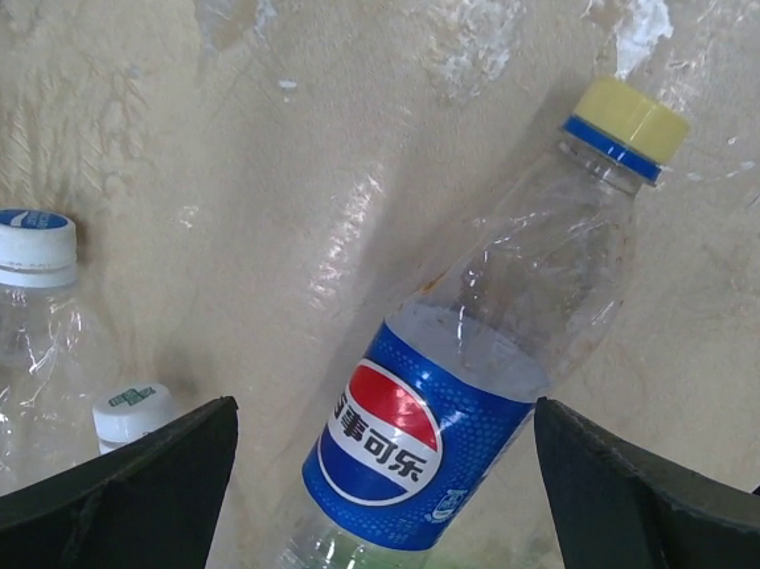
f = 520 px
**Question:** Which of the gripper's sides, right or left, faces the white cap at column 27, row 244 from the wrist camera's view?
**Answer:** Left.

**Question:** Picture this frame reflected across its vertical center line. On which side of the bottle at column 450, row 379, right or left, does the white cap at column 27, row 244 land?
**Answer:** Right.

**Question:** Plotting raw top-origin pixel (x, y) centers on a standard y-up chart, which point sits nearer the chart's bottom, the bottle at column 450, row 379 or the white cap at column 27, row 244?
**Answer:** The white cap.

